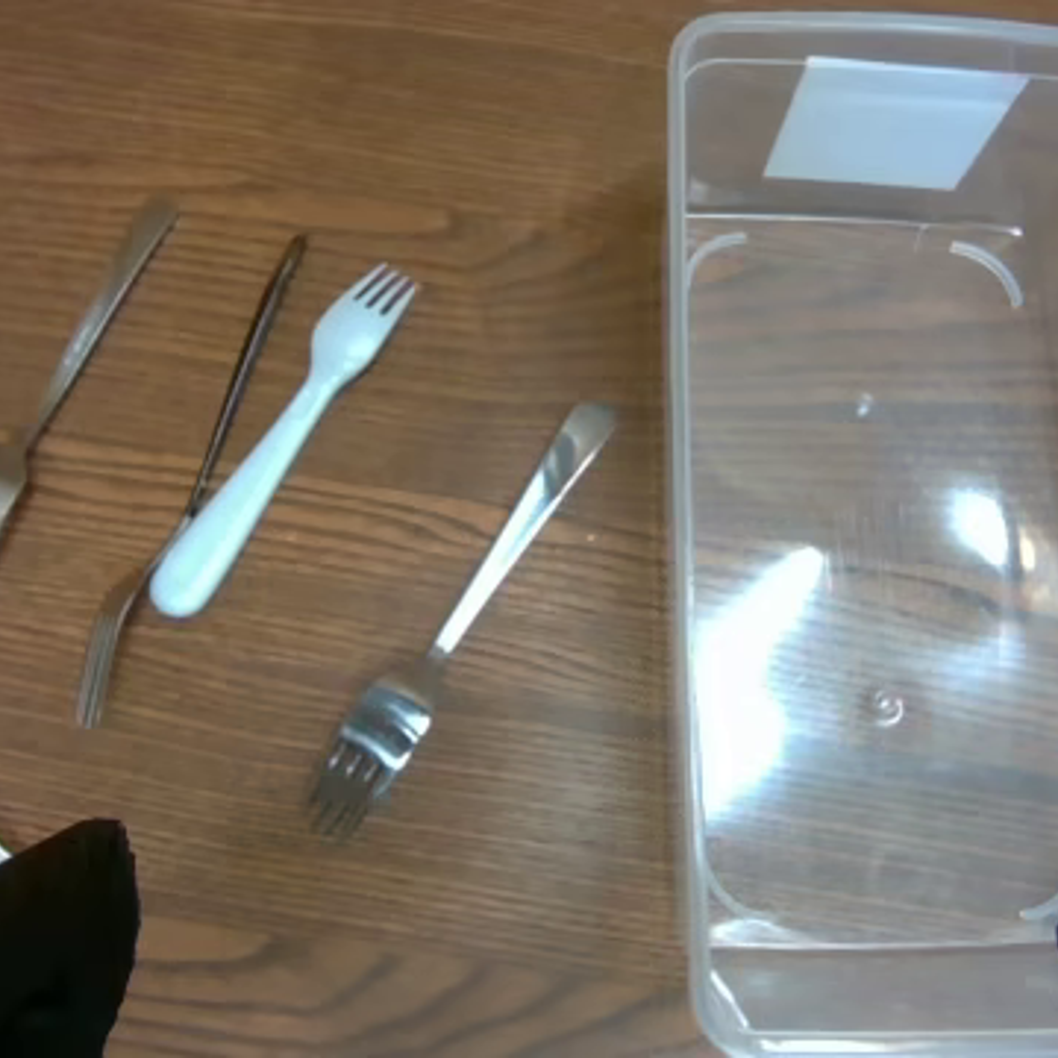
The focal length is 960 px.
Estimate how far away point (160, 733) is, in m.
0.334
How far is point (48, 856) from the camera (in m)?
0.082
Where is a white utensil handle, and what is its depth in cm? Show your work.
Location: (195, 568)
Endpoints: (165, 614), (311, 379)
Size in pixels = sqrt((311 - 165)^2 + (614 - 379)^2) = 277 px
Physical size ≈ 10.2 cm
Distance from the camera = focal length * physical size / size in pixels = 960 * 10.2 / 277 = 35.4 cm
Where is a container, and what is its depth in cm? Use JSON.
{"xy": [997, 674], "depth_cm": 36.4}
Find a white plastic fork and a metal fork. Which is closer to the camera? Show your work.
White plastic fork: pixel (362, 312), depth ≈ 37.4 cm
Metal fork: pixel (389, 718), depth ≈ 33.9 cm
Depths: 33.9 < 37.4
Closer to the camera: metal fork
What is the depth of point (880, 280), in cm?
40.4
